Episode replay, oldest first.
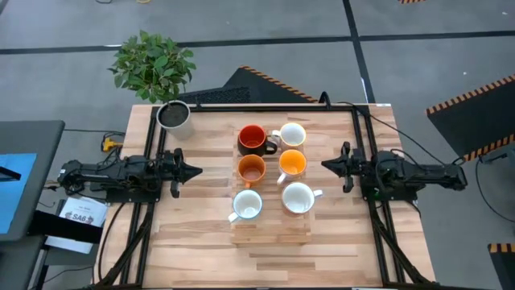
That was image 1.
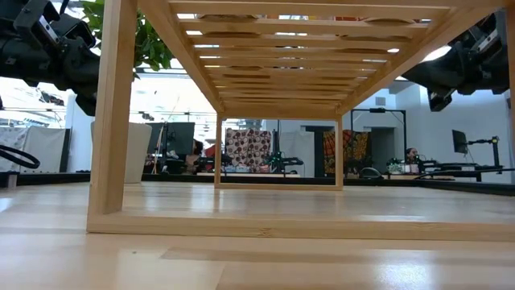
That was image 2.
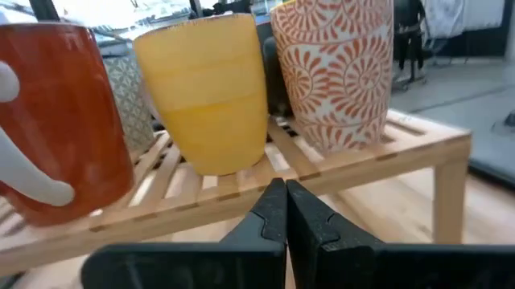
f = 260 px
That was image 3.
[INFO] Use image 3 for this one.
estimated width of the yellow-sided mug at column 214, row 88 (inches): 3.1
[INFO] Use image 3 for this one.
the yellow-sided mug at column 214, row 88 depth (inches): 6.5
